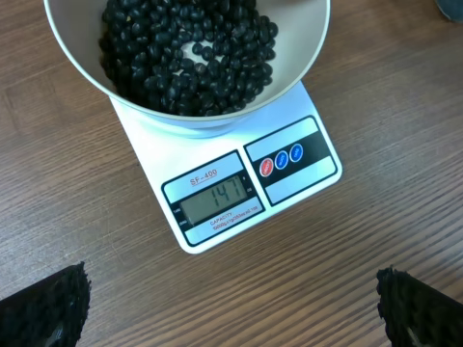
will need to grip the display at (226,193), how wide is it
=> ~19 millimeters
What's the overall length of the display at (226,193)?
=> ~51 millimeters
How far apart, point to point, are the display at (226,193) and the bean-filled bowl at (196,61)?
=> ~106 millimeters
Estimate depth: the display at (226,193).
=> ~255 millimeters
